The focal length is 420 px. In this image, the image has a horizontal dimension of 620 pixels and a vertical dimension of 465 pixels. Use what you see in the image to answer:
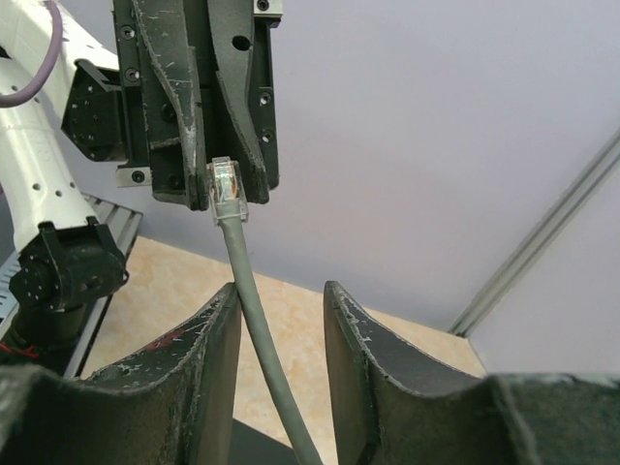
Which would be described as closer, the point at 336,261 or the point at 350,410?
the point at 350,410

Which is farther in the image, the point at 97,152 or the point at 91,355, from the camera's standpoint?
the point at 91,355

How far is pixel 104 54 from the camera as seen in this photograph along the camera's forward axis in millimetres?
333

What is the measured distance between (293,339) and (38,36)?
0.495 m

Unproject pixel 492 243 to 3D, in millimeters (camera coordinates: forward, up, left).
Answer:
(860, -23, -370)

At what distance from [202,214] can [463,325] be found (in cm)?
62.4

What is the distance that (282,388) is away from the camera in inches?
5.10

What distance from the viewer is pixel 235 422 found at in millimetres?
455

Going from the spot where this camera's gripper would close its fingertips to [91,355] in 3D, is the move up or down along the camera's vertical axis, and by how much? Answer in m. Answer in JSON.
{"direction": "down", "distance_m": 0.118}

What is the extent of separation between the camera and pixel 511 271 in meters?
0.878

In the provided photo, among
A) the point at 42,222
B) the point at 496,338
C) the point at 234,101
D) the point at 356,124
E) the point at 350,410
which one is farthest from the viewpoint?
the point at 496,338

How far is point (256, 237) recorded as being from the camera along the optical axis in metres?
0.785

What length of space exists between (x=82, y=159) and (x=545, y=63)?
2.514 feet

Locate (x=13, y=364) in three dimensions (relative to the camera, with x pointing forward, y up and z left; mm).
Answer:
(403, -133, 298)

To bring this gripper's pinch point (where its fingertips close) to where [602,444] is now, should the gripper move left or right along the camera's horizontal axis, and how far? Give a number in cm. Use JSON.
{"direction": "right", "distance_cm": 3.1}

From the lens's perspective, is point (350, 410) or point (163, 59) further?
point (163, 59)

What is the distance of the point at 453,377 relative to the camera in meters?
0.072

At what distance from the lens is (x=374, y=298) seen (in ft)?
2.950

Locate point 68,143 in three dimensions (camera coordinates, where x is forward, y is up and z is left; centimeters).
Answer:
(65.2, 14.1, 38.6)

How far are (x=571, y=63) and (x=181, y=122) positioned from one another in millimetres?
755

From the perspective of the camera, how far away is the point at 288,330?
2.167 feet

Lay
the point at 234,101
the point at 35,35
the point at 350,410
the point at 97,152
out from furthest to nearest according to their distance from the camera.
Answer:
the point at 35,35 > the point at 97,152 > the point at 234,101 > the point at 350,410

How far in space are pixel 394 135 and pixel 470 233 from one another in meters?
0.274

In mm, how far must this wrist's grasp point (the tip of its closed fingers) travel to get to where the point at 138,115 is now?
116

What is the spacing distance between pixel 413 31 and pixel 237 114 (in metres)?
0.572

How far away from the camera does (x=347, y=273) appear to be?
855 millimetres

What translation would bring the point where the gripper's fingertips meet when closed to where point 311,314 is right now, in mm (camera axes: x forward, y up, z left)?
(577, -120, -11)
